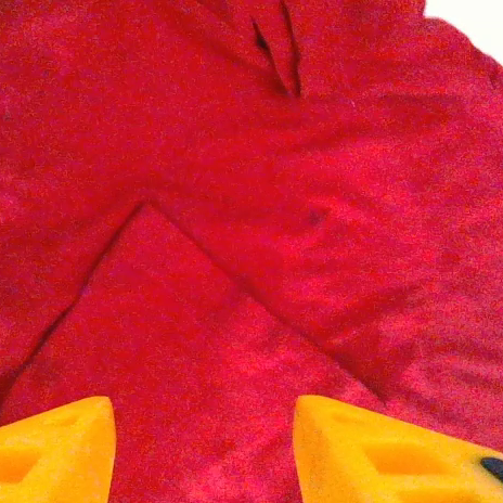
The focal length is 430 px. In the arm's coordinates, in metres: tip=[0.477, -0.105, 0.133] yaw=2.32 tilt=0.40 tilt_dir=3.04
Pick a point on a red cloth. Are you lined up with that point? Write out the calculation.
Red cloth: at (202, 214)
Where the gripper would land: (131, 293)
Gap right in the picture ≈ 0.034 m
Gap up in the picture ≈ 0.035 m
Picture right, in the arm's axes = (cos(yaw), sin(yaw)) = (cos(2.32), sin(2.32)) = (-0.681, 0.732)
Picture up, in the arm's axes = (-sin(yaw), cos(yaw)) = (-0.732, -0.681)
Move = gap right × picture right + gap up × picture up = 0.034 × (-0.681, 0.732) + 0.035 × (-0.732, -0.681) = (-0.049, 0.001) m
Goal = tip + move = (0.477, -0.105) + (-0.049, 0.001) = (0.428, -0.104) m
Distance to move = √((-0.049)² + 0.001²) = 0.049 m
Lined up (within 0.02 m)? 0.049 ≥ 0.02, so no
